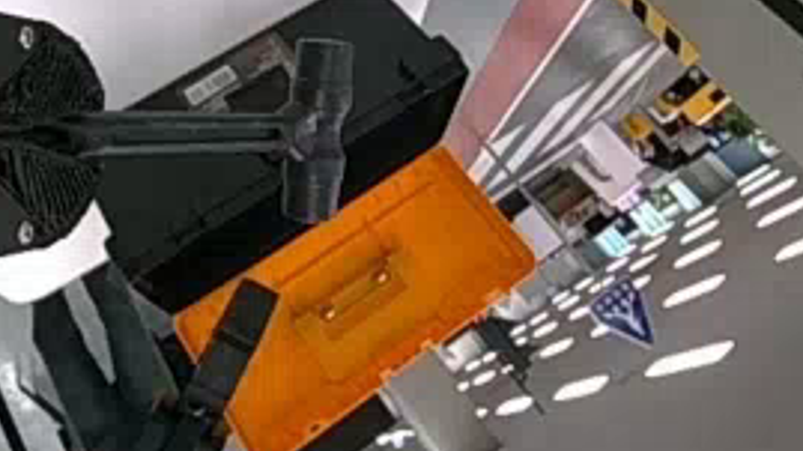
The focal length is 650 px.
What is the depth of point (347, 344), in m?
0.691
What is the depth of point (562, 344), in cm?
924.0
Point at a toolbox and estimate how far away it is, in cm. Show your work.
Position in the image: (389, 279)
Opposite edges: (311, 231), (399, 366)
Span in the image = √((399 - 311)² + (366 - 231)²) = 161 px
True span ≈ 17.4 cm
Distance from the camera = focal length · true span / span in the image = 650 · 17.4 / 161 = 70.2 cm
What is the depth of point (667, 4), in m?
2.516
